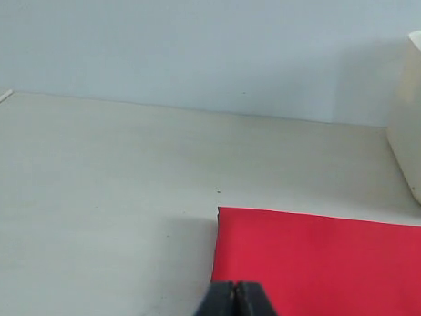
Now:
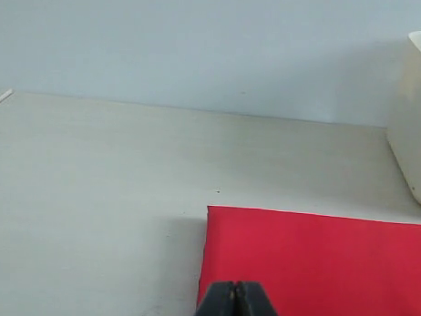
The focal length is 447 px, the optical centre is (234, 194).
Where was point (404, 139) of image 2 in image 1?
[404, 139]
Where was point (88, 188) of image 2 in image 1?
[88, 188]
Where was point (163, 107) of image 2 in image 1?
[163, 108]
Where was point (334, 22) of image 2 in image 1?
[334, 22]
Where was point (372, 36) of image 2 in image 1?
[372, 36]
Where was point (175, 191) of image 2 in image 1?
[175, 191]
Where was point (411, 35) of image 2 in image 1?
[411, 34]
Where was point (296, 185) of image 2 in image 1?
[296, 185]
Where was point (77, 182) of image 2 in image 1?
[77, 182]
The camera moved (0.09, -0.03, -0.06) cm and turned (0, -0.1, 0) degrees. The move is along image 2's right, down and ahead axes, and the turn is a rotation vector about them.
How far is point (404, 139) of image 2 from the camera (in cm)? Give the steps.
Same point in image 1: (404, 139)
Lens distortion: small
Without the rotation = (404, 139) rotated by (0, 0.1, 0) degrees = (405, 139)
Parallax in x = 405 - 404 = 1 px, too small to triangulate
Estimated depth: about 54.8 cm
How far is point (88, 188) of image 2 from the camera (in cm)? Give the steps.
Same point in image 1: (88, 188)
Lens distortion: small
Without the rotation = (88, 188) rotated by (0, 0.1, 0) degrees = (89, 188)
Parallax in x = 89 - 88 = 1 px, too small to triangulate
Estimated depth: about 48.7 cm
